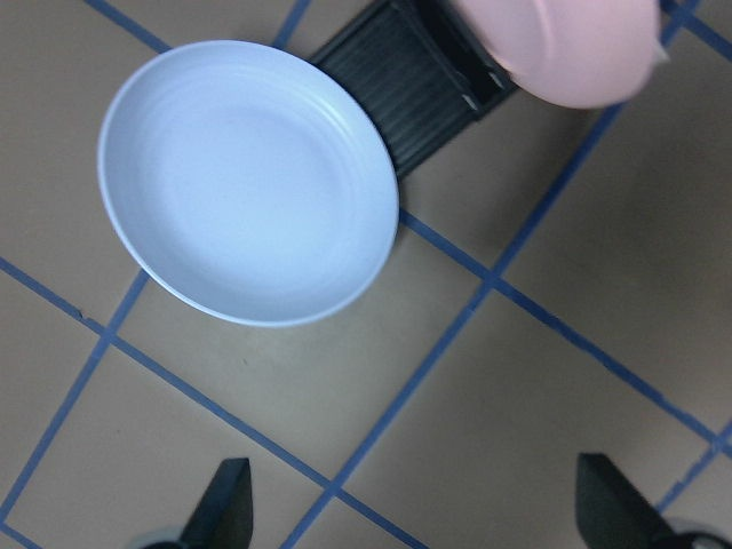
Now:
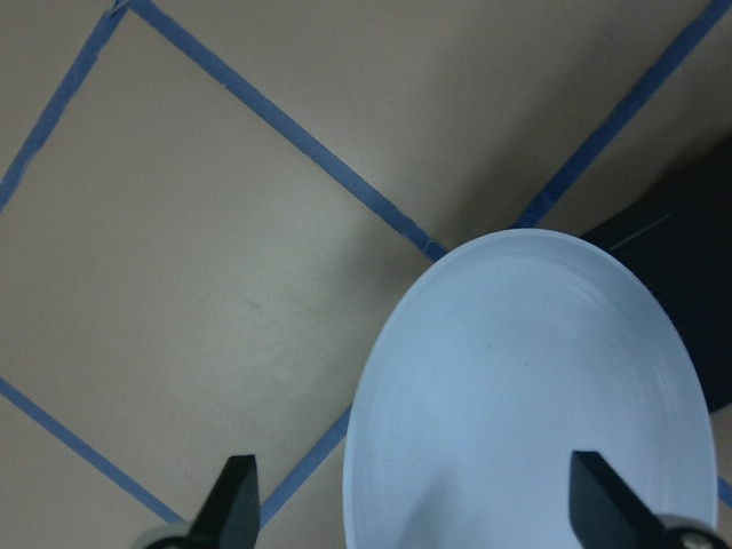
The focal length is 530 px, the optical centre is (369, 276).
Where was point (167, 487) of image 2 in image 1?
[58, 273]
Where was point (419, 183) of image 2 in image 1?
[190, 38]
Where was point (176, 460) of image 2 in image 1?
[61, 252]
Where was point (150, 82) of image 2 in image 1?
out of view
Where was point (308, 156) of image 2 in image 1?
[119, 28]
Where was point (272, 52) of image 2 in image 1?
out of view
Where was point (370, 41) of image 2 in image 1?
out of view
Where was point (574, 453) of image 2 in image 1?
on the gripper
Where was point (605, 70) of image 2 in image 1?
out of view
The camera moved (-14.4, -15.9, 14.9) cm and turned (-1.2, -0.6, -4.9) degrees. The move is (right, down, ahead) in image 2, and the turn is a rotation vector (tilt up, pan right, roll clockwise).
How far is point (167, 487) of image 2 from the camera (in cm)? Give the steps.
Match in image 1: (58, 273)
Lens distortion: small
Without the rotation = (58, 273) rotated by (1.2, 0.6, 4.9) degrees = (67, 236)
Parallax in y = 236 - 487 = -251 px
Pixels from centre = 236 - 276 = -40 px
Depth = (focal length * move down - pixels from centre * move ahead) / parallax = (530 * (-15.9) - (-40) * 14.9) / (-251) = (-8427 - (-596)) / (-251) = -7831 / (-251) = 31.2 cm
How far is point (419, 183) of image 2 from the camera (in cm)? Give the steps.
Match in image 1: (190, 38)
Lens distortion: small
Without the rotation = (190, 38) rotated by (1.2, 0.6, 4.9) degrees = (216, 11)
Parallax in x = 216 - 419 = -203 px
Pixels from centre = 216 - 369 = -153 px
Depth = (focal length * move right - pixels from centre * move ahead) / parallax = (530 * (-14.4) - (-153) * 14.9) / (-203) = (-7632 - (-2279.7)) / (-203) = -5352.3 / (-203) = 26.4 cm
